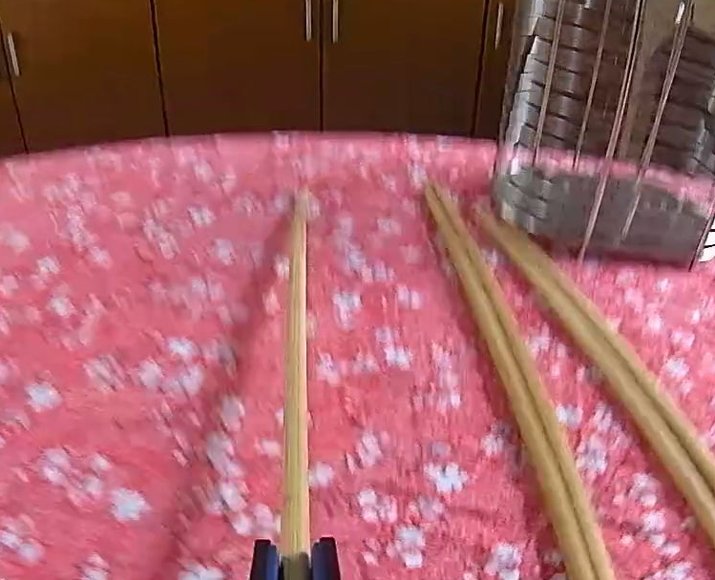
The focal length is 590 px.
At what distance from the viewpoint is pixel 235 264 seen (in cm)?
25.8

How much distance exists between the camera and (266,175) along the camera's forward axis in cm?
33.2

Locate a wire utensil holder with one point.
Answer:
[634,105]

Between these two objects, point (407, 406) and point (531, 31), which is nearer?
point (407, 406)

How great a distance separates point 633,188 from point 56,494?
0.929 feet

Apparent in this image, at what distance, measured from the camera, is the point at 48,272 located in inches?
9.84

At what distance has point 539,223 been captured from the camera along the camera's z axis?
0.283m

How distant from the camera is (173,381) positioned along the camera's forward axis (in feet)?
0.649

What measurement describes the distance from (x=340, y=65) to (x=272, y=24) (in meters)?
0.184

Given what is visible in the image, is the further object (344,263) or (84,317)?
(344,263)

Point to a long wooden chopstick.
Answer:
[295,382]

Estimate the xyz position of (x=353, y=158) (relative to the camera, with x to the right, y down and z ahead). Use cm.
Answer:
(-0.1, -8.1, 35.5)

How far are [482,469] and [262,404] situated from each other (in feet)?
0.246

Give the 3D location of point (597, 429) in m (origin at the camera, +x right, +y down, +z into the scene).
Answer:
(0.086, 0.046, 0.193)

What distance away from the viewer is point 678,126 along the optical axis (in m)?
0.260

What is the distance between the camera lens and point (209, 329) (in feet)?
0.727

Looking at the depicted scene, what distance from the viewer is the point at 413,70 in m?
1.342

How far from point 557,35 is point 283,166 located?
17.3 cm

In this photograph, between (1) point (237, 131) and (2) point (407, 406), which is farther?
(1) point (237, 131)
